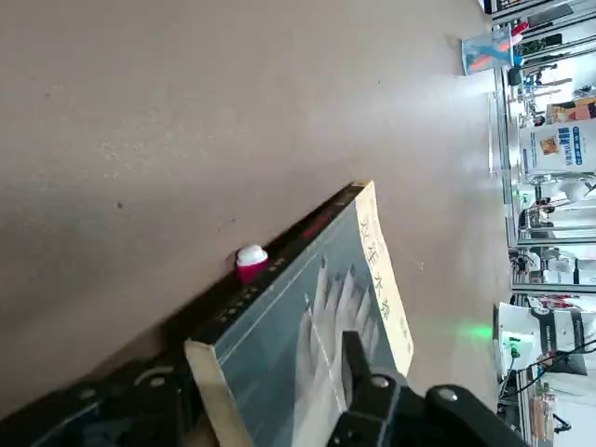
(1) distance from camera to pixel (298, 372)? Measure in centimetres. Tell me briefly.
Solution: Looks like 15.8 cm.
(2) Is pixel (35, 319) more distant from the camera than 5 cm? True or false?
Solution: true
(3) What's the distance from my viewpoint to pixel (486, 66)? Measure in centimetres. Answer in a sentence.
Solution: The camera is 84.7 cm from pixel (486, 66).
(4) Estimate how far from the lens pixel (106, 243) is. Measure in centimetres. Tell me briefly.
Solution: Close to 12.3 cm.
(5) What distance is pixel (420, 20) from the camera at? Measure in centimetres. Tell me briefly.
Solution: Around 51.1 cm.
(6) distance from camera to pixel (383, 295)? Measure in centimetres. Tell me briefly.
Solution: Close to 28.1 cm.
